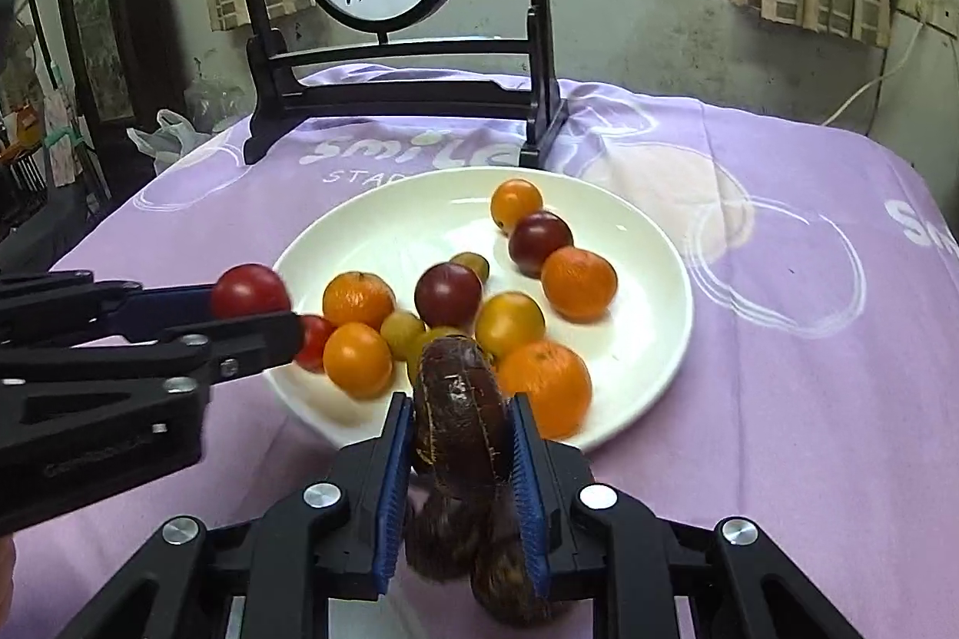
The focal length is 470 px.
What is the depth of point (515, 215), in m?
0.325
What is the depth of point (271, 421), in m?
0.246
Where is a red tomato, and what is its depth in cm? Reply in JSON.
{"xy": [251, 289], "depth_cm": 15.0}
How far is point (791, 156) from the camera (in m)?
0.378
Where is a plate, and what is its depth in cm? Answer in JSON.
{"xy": [405, 226], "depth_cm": 35.6}
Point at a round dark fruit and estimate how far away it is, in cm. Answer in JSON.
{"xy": [542, 233], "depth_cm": 28.6}
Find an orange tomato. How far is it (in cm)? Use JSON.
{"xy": [358, 362], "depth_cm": 22.9}
